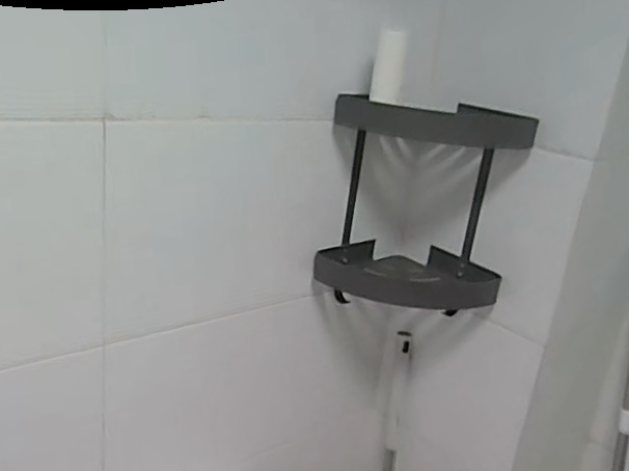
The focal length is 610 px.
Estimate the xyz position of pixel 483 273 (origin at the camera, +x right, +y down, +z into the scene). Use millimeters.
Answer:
(285, 64, 1038)

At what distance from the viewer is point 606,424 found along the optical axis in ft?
3.98

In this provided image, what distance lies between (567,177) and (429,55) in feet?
1.01

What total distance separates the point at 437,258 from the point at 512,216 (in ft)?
0.54

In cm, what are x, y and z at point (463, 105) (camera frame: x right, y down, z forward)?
(24.7, -21.6, 101.8)

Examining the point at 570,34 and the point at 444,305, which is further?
the point at 444,305

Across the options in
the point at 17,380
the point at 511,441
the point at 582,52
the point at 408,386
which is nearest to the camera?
the point at 582,52

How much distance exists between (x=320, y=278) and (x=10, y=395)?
515 mm

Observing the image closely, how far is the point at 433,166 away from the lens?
1082 millimetres

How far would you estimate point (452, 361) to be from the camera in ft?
3.65

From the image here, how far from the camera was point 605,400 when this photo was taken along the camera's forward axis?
3.942 feet

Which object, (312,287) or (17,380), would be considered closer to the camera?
(17,380)

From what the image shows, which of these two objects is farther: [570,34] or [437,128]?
[437,128]

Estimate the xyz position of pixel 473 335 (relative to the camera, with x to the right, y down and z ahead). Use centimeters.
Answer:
(27.7, 17.4, 107.0)

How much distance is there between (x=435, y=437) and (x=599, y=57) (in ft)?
2.35

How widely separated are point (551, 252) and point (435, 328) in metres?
0.28

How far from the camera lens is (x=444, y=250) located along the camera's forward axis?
1.09 m

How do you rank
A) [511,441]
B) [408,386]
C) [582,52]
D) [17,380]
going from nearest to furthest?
[582,52], [17,380], [511,441], [408,386]

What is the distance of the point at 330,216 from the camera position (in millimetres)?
1035

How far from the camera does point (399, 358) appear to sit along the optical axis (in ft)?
3.89

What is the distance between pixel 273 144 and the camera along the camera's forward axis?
94.8 centimetres

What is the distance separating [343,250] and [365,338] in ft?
0.69

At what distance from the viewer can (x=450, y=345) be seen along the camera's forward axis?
1108 mm
